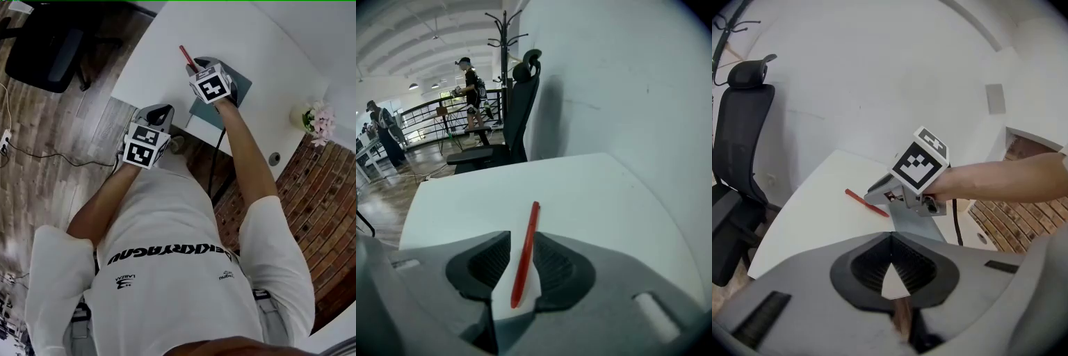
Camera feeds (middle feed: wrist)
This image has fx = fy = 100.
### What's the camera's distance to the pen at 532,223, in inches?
5.9

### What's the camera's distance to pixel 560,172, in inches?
10.4

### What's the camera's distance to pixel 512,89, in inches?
27.5

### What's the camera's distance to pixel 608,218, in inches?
6.9

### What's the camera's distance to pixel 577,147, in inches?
21.0

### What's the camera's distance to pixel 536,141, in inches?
39.3

